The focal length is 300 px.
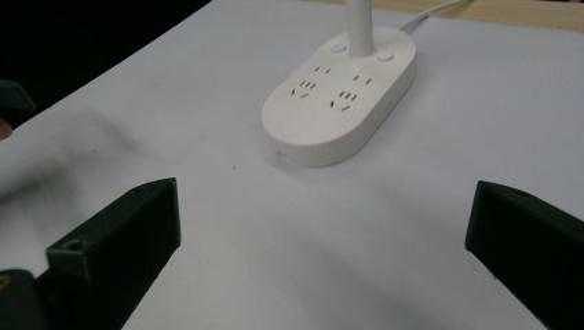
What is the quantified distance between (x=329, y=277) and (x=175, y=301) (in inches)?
4.43

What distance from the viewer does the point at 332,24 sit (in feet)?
1.307

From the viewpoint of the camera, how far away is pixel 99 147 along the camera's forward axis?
14.21 inches

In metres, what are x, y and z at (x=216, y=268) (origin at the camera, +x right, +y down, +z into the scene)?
(-0.055, 0.076, 0.221)

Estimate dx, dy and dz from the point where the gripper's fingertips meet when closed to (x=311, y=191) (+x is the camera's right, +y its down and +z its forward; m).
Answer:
(0.008, 0.013, 0.129)

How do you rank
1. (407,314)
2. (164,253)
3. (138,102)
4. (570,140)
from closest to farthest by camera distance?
(164,253) → (407,314) → (570,140) → (138,102)

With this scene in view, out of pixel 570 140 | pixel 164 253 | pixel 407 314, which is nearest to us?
pixel 164 253

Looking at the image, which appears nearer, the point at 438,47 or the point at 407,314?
the point at 407,314

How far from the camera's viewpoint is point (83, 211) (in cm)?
29.8

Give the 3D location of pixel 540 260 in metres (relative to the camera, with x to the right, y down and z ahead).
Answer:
(0.058, 0.022, 0.069)

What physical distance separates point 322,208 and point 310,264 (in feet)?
0.145

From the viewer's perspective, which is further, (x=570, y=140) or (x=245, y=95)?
(x=245, y=95)

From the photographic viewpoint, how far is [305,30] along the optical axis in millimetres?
407

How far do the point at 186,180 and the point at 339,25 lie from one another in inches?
10.98

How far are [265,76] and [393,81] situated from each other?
167 millimetres

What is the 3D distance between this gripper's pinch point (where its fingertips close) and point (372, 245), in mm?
110

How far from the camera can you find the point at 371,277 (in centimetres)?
18.9

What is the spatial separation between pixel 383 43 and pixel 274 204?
0.189m

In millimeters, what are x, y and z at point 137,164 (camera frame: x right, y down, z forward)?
(-166, -2, 322)

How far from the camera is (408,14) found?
14.48 inches

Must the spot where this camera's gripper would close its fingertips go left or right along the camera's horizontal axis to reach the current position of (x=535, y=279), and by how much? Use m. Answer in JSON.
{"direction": "right", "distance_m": 0.049}

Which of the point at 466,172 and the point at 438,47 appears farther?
the point at 438,47

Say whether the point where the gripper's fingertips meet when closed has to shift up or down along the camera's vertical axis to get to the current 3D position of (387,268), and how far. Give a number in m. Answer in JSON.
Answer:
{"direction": "down", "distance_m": 0.057}

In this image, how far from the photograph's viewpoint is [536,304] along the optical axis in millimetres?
71

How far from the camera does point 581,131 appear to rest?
0.212 metres

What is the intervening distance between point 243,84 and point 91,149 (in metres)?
0.202

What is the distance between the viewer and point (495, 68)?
0.894 ft
